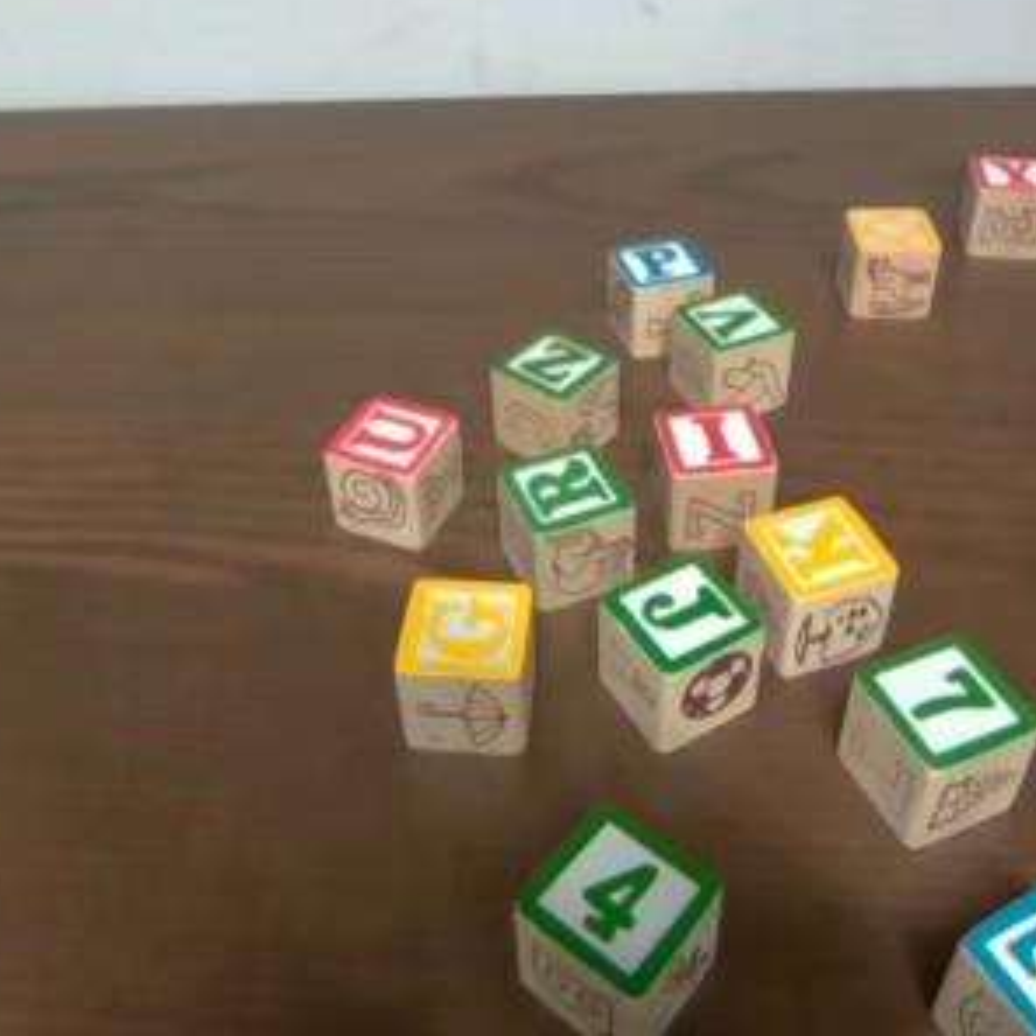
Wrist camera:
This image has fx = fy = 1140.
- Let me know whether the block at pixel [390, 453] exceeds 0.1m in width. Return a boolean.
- False
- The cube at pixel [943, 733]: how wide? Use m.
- In reality, the cube at pixel [943, 733] is 0.039m wide.
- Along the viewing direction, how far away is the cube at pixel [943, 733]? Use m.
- The camera's distance to the cube at pixel [943, 733] comes out to 0.244m.
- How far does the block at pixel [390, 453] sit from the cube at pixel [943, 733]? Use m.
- The distance of the cube at pixel [943, 733] from the block at pixel [390, 453] is about 0.162m.
